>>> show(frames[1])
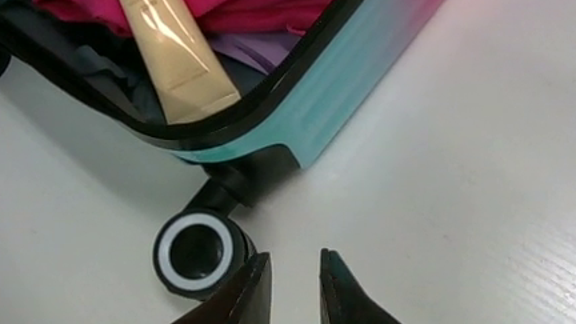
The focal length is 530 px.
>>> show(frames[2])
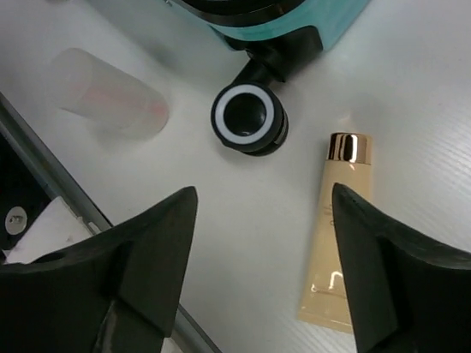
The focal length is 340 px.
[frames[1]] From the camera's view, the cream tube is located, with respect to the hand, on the left.
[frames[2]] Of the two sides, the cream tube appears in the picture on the right.
